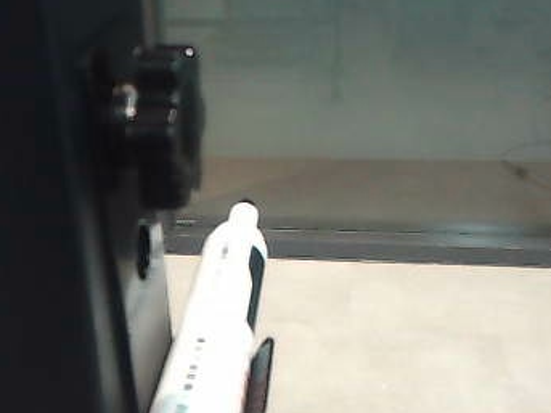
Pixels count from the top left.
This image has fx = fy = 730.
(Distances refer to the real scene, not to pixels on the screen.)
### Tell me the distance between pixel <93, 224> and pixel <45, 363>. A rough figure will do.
about 2 cm

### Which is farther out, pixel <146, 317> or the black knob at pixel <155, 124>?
pixel <146, 317>

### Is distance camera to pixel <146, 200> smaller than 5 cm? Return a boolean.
false

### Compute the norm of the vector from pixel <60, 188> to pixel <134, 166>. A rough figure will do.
about 1 cm

